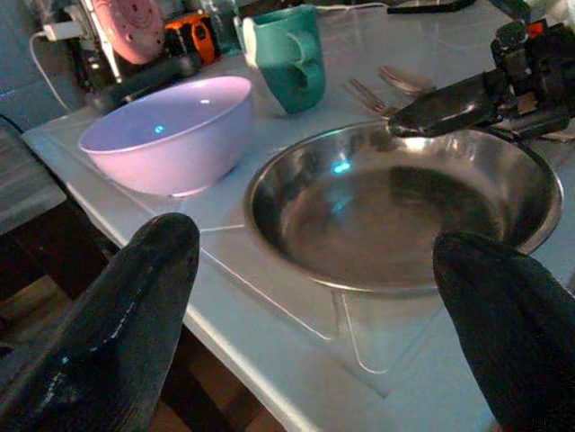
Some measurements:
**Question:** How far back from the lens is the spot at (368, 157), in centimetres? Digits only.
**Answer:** 26.0

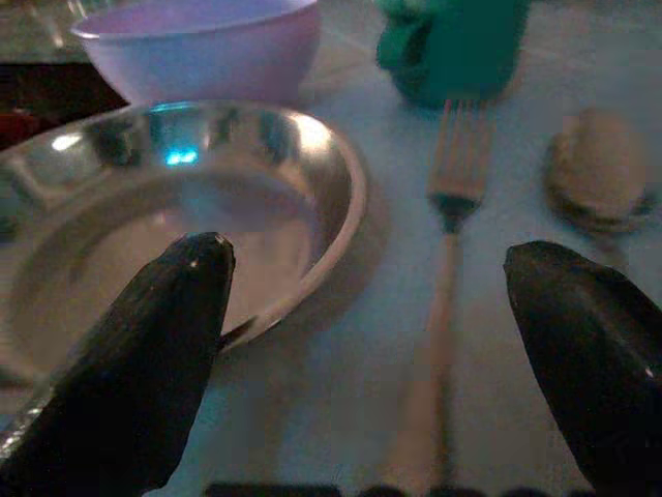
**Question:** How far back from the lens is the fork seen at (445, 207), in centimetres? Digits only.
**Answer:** 16.4

